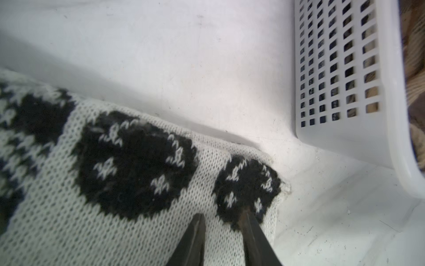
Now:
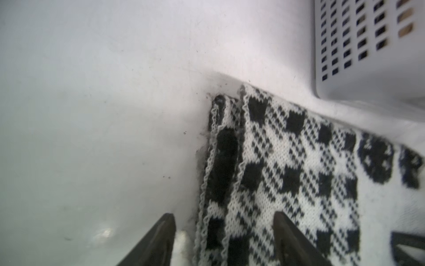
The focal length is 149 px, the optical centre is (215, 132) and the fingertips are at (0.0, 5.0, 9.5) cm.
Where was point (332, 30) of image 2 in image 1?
[309, 79]
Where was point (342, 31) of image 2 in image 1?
[318, 84]
